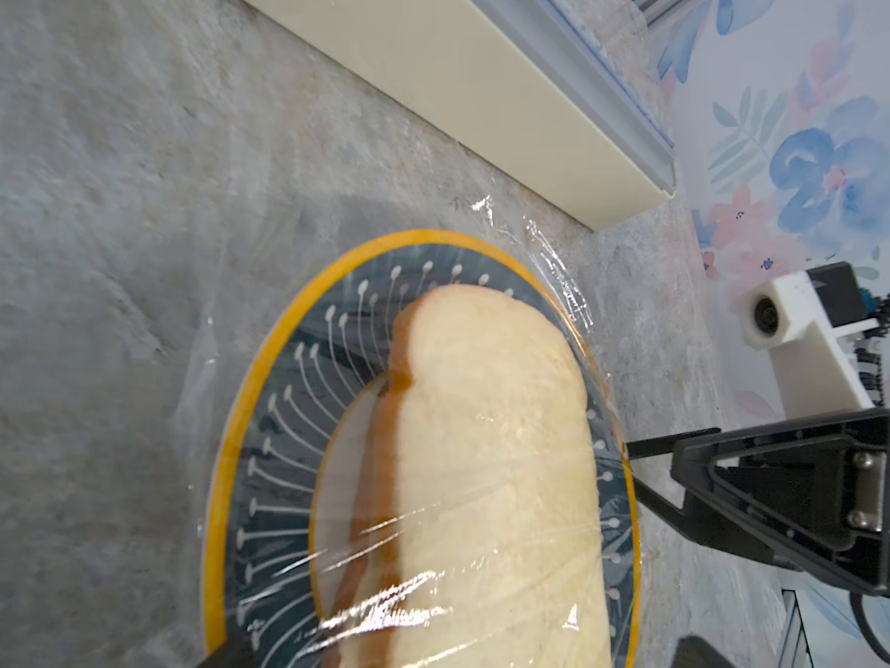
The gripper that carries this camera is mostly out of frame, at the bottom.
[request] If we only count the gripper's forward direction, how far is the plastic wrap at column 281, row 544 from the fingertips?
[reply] 1.4 cm
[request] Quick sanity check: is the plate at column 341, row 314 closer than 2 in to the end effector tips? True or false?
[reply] false
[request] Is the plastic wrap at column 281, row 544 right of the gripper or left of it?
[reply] left
